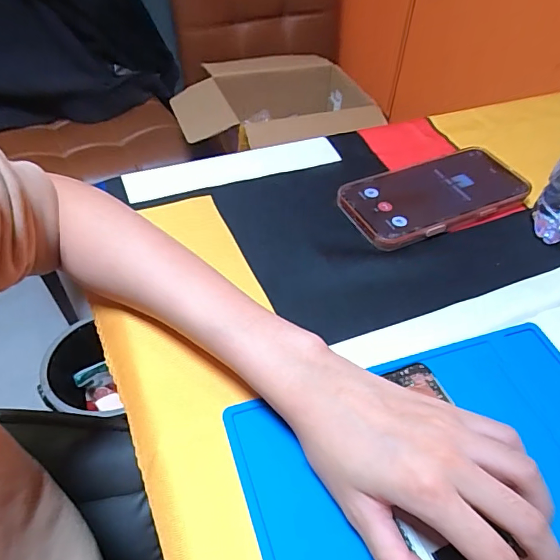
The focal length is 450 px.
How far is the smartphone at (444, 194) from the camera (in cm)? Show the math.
Edge pixels: (351, 222), (517, 174)
Physical size parallel to the image plane: about 15.3 cm
Size in the image = sqrt((517 - 351)^2 + (222 - 174)^2) = 173 px
Depth = focal length * physical size / size in the image = 450 * 15.3 / 173 = 39.8 cm
